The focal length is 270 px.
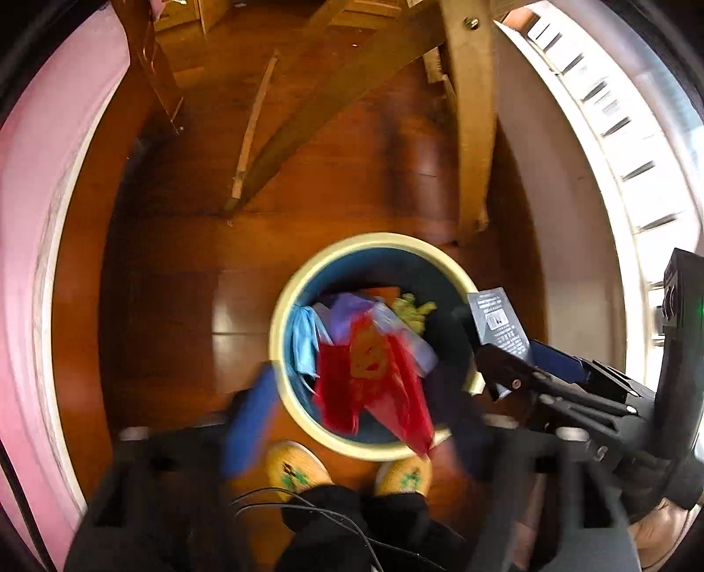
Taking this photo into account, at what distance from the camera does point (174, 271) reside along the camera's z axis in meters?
0.457

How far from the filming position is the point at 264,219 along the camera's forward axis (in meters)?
0.497

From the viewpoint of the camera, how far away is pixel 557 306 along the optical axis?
486 millimetres

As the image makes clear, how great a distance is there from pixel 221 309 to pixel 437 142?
646 millimetres

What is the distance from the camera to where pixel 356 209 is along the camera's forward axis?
1.743 ft

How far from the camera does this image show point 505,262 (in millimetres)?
589

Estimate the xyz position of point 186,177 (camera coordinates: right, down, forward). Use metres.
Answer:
(-0.361, -0.263, 0.473)

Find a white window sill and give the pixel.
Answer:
(616, 167)

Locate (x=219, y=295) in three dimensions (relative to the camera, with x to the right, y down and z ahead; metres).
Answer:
(-0.251, -0.005, 0.474)

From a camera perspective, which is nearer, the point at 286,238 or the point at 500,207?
the point at 286,238

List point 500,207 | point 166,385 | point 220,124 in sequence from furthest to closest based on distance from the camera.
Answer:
point 500,207, point 220,124, point 166,385

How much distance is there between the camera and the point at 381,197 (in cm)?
54.4

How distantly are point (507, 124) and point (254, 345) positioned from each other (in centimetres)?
84.1

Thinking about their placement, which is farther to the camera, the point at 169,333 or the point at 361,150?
the point at 361,150

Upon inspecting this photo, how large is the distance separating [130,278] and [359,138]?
0.597 metres

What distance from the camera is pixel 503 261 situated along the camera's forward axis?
58.8 cm

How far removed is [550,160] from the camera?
44.1 centimetres

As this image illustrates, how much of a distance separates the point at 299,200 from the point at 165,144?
1.295ft

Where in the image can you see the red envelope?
[379, 374]
